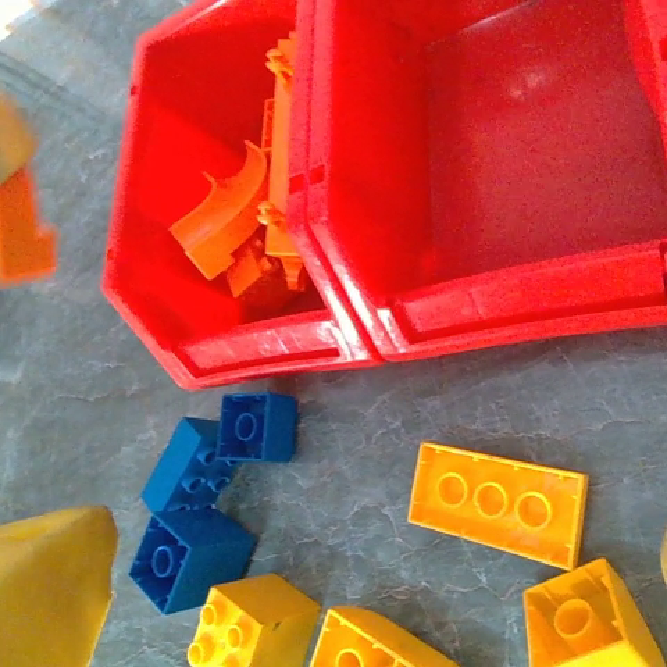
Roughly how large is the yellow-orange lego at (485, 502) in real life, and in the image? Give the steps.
Actual span ≈ 6.5 cm
Edge pixels: (413, 488), (581, 522)
Span in the image = √((581 − 413)² + (522 − 488)²) = 171 px
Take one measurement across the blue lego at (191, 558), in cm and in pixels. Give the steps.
Actual span ≈ 5.1 cm
Edge pixels: (169, 613), (212, 509)
Span in the image = √((212 − 169)² + (613 − 509)²) = 113 px
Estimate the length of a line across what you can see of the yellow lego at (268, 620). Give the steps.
Actual span ≈ 4.8 cm
Edge pixels: (200, 620), (316, 620)
Span in the image = 316 − 200 = 116 px
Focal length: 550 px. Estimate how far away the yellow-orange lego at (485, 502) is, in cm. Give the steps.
Depth = focal length × actual span / span in the image = 550 × 6.5 / 171 = 20.9 cm
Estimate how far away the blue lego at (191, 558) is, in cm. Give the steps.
Depth = focal length × actual span / span in the image = 550 × 5.1 / 113 = 24.8 cm
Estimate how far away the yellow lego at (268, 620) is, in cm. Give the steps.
Depth = focal length × actual span / span in the image = 550 × 4.8 / 116 = 22.8 cm
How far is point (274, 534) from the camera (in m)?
0.263
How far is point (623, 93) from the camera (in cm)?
21.8
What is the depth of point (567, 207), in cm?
21.9
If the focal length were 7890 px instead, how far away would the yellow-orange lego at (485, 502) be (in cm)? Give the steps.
Depth = focal length × actual span / span in the image = 7890 × 6.5 / 171 = 299.9 cm
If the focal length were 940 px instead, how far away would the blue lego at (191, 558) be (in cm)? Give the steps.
Depth = focal length × actual span / span in the image = 940 × 5.1 / 113 = 42.4 cm
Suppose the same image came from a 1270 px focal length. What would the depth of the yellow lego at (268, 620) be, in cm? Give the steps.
Depth = focal length × actual span / span in the image = 1270 × 4.8 / 116 = 52.6 cm
